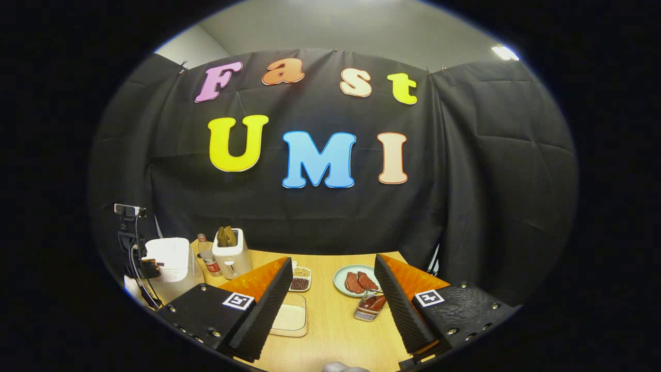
Input: Estimate, in the real 3D scene, the distance from the holder at (367, 308) to the spot at pixel (255, 94).
Output: A straight line from the holder at (367, 308) to the spot at pixel (255, 94) would be 110.7 cm long.
Input: Relative to the camera, is the spot at pixel (308, 158) nearer than the holder at (367, 308)? Write 1 for yes and 0 for no.
Output: 0
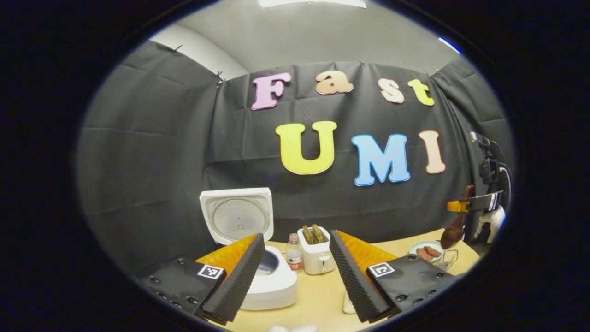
Input: Estimate, in the real 3D scene, the distance from the small bottle at (293, 252) to the spot at pixel (370, 71).
Output: A straight line from the small bottle at (293, 252) to the spot at pixel (370, 71) would be 135.5 cm long.
Input: Relative to the camera, is the spot at pixel (191, 243) nearer than the small bottle at (293, 252)? Write 1 for yes and 0 for no.
Output: 0
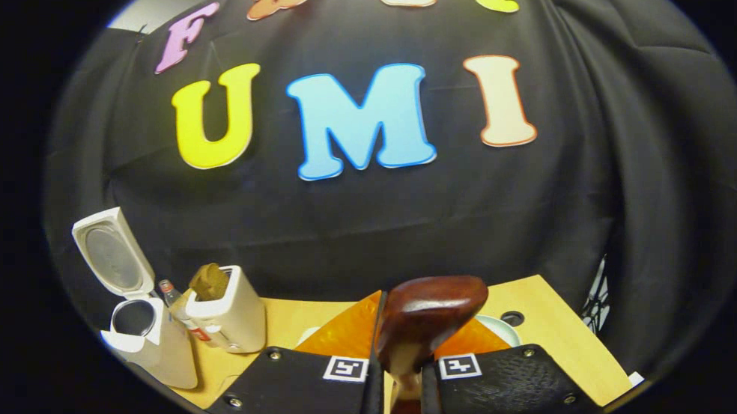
Input: Estimate, in the real 3D scene, the distance from the spot at pixel (499, 352) to the wooden table at (556, 348).
Output: A straight line from the spot at pixel (499, 352) to the wooden table at (556, 348) would be 44.6 cm long.
Input: Relative to the camera, is the wooden table at (556, 348) nearer than the spot at pixel (559, 141)? Write 1 for yes and 0 for no.
Output: 1
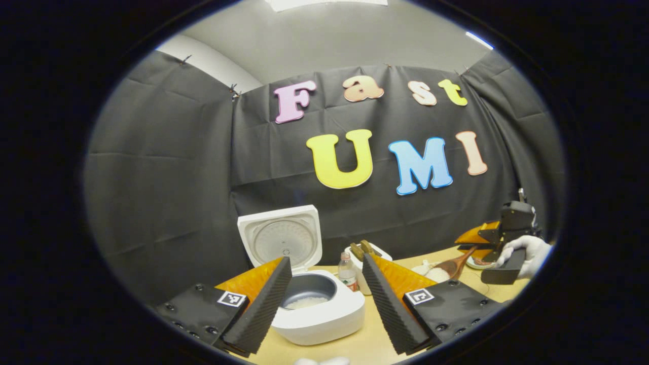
Input: Estimate, in the real 3D scene, the distance from the spot at pixel (428, 156) to the spot at pixel (391, 195).
Output: A straight line from the spot at pixel (428, 156) to the spot at pixel (391, 195) would be 34.3 cm long.
Input: Relative to the camera, is the spot at pixel (298, 221) nearer than the spot at pixel (428, 156)? Write 1 for yes and 0 for no.
Output: 1
